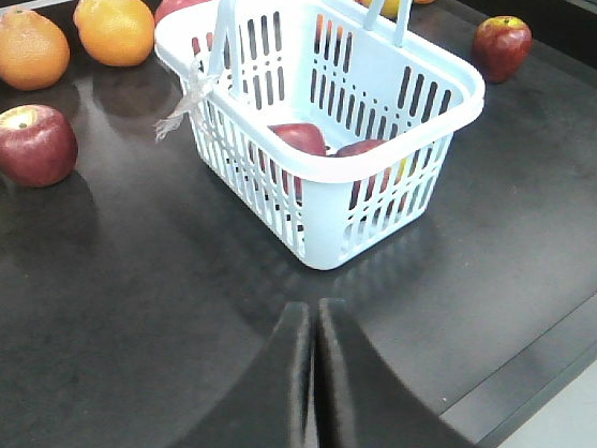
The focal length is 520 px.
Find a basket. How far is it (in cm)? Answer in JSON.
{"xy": [298, 53], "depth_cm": 58.9}
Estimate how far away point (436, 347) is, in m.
0.43
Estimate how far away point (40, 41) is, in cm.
62.6
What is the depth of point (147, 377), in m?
0.40
